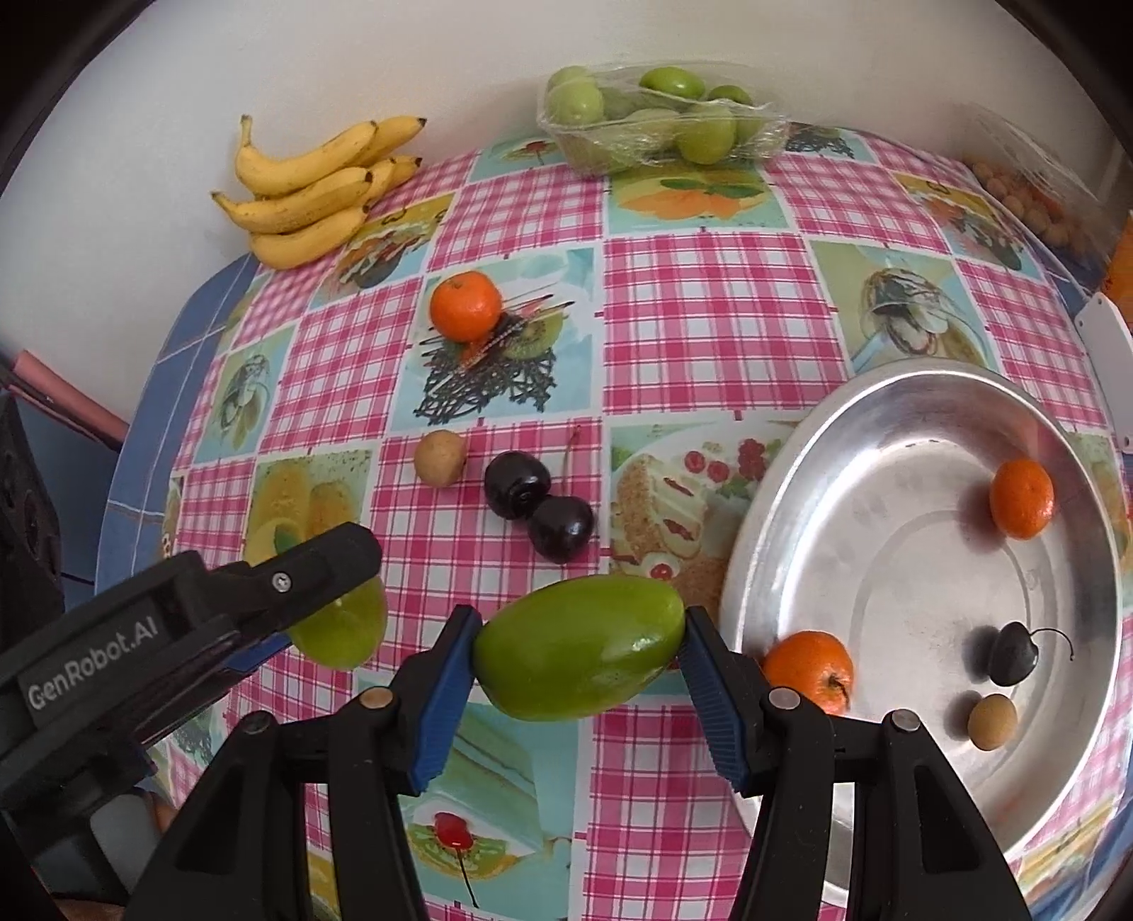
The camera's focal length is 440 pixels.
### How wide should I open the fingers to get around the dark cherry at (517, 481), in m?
0.028 meters

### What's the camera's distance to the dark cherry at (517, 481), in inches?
6.9 inches

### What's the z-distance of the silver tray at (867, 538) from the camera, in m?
0.153 meters

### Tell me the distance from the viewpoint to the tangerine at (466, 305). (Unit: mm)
205 millimeters

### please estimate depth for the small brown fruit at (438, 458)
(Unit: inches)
7.4 inches

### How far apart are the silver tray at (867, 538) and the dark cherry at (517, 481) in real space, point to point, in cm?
15.0 centimeters

